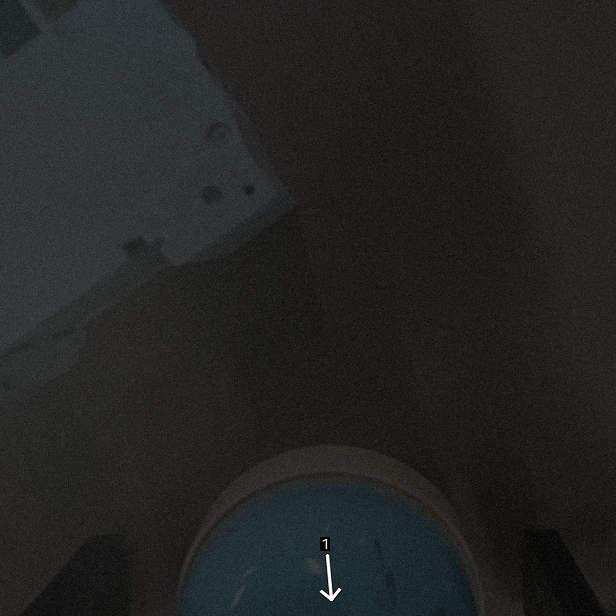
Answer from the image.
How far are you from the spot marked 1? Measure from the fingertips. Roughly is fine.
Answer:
About 6cm.
